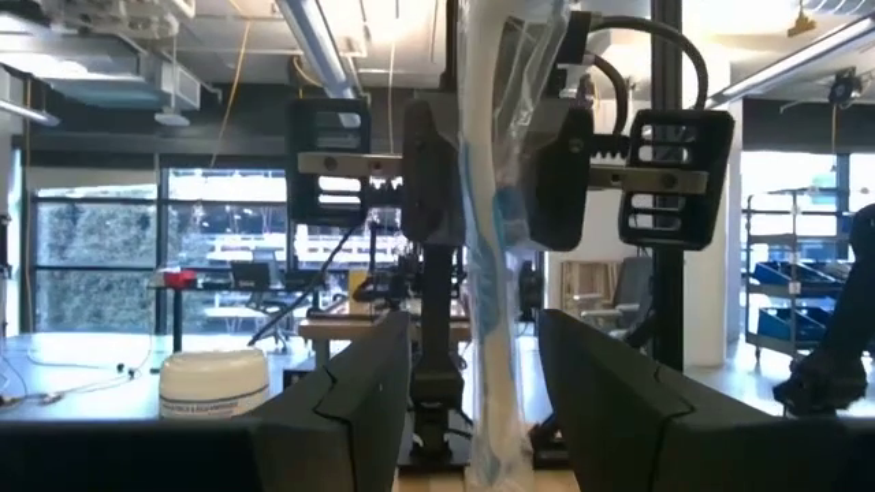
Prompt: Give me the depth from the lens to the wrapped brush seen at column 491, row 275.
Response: 108mm

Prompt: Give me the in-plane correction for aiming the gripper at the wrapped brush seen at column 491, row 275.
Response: right: 2mm and up: 12mm

